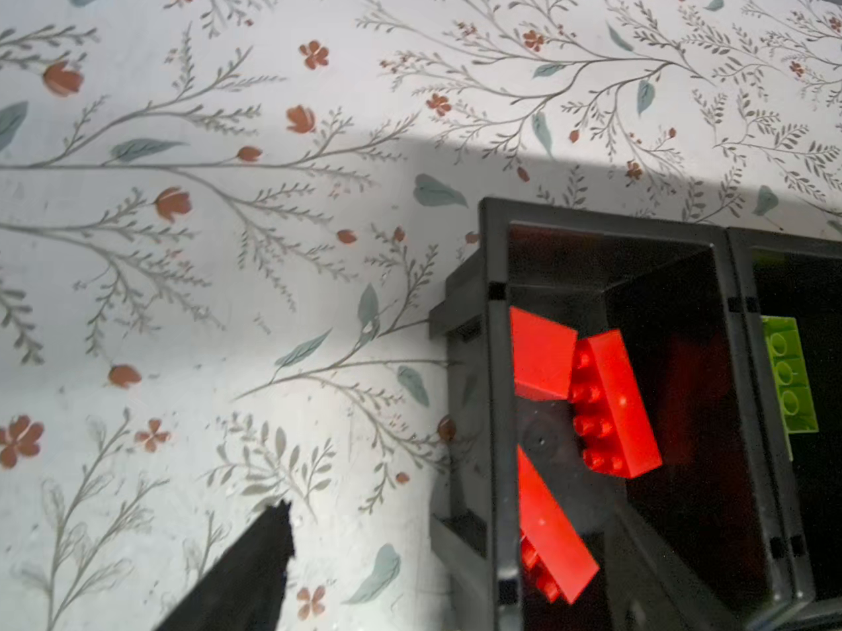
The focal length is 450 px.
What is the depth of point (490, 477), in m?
0.14
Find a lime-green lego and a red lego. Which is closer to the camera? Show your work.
Lime-green lego: pixel (778, 325), depth ≈ 27.4 cm
Red lego: pixel (610, 421), depth ≈ 21.4 cm
Comparison: 21.4 < 27.4
Answer: red lego
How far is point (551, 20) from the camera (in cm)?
31.0
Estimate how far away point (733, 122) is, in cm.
34.2
